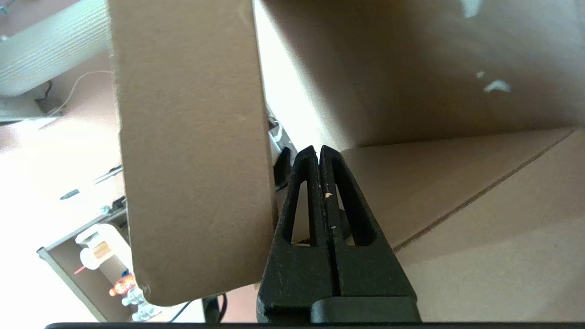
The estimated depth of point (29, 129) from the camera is 130 centimeters.
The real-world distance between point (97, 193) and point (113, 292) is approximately 47 centimeters.
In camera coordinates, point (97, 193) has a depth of 137 centimeters.
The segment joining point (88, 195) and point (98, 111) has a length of 40 centimeters.
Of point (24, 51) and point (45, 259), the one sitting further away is point (45, 259).
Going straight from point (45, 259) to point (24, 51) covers 84 centimeters.
